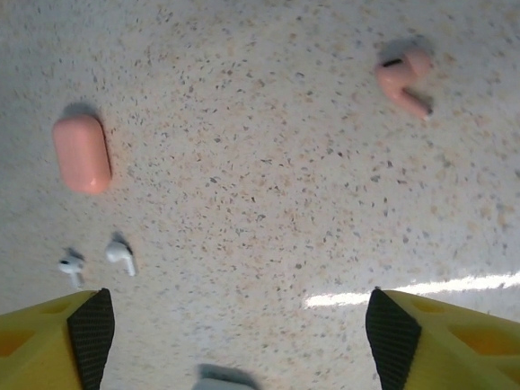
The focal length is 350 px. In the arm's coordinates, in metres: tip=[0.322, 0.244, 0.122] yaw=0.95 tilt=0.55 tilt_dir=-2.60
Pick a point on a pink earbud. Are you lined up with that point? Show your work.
Pink earbud: pixel (399, 73)
Going straight down, the gripper lands at: (341, 196)
Offset right in the picture ≈ 0.025 m
Offset up in the picture ≈ 0.062 m
Picture right, in the arm's axes = (cos(yaw), sin(yaw)) = (cos(0.95), sin(0.95)) = (0.582, 0.813)
Picture up, in the arm's axes = (-sin(yaw), cos(yaw)) = (-0.813, 0.582)
Move = offset right × picture right + offset up × picture up = 0.025 × (0.582, 0.813) + 0.062 × (-0.813, 0.582) = (-0.036, 0.056) m
Goal = tip + move = (0.322, 0.244) + (-0.036, 0.056) = (0.286, 0.300) m
Distance to move = √((-0.036)² + 0.056²) = 0.067 m
Lined up (within 0.02 m)? 0.067 ≥ 0.02, so no
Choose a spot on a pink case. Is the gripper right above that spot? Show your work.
Pink case: pixel (77, 134)
Going straight down, the gripper lands at: (341, 196)
Offset right in the picture ≈ -0.181 m
Offset up in the picture ≈ 0.027 m
Picture right, in the arm's axes = (cos(yaw), sin(yaw)) = (cos(0.95), sin(0.95)) = (0.582, 0.813)
Picture up, in the arm's axes = (-sin(yaw), cos(yaw)) = (-0.813, 0.582)
Move = offset right × picture right + offset up × picture up = -0.181 × (0.582, 0.813) + 0.027 × (-0.813, 0.582) = (-0.127, -0.131) m
Goal = tip + move = (0.322, 0.244) + (-0.127, -0.131) = (0.195, 0.113) m
Distance to move = √((-0.127)² + (-0.131)²) = 0.182 m
Lined up (within 0.02 m)? 0.182 ≥ 0.02, so no
